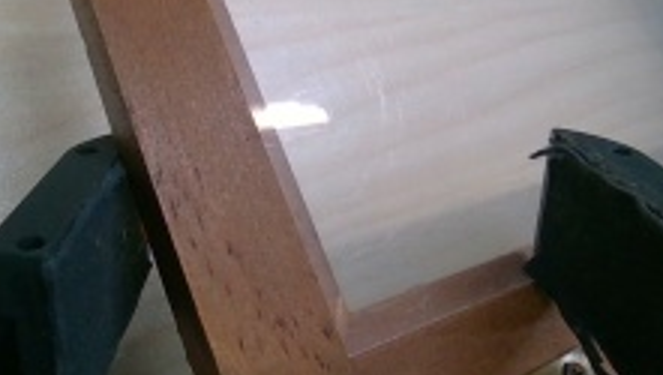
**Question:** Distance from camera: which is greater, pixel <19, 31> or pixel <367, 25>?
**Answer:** pixel <367, 25>

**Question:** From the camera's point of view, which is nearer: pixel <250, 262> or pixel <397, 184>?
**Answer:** pixel <250, 262>

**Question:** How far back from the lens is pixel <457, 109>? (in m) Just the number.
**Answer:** 0.183

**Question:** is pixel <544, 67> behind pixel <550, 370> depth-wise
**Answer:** Yes

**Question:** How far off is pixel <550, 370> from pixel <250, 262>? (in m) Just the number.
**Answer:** 0.040

